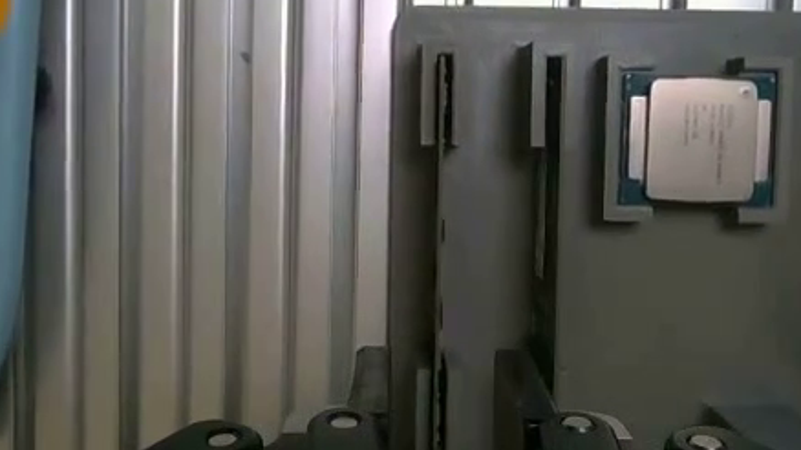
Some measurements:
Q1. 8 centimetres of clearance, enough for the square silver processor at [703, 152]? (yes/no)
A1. Yes.

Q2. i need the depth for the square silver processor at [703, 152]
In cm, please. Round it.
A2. Around 25 centimetres.

